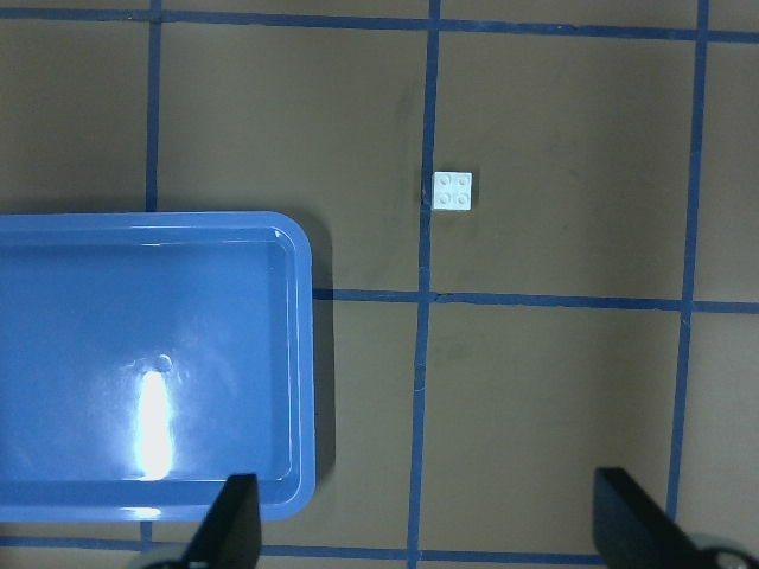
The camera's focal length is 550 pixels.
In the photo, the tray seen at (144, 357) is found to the left of the gripper.
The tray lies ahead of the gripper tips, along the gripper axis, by 0.336 metres.
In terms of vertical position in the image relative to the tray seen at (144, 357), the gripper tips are further down.
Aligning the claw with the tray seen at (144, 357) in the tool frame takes 0.229 metres to the left and 0.046 metres down.
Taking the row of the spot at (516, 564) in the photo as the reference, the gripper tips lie above it.
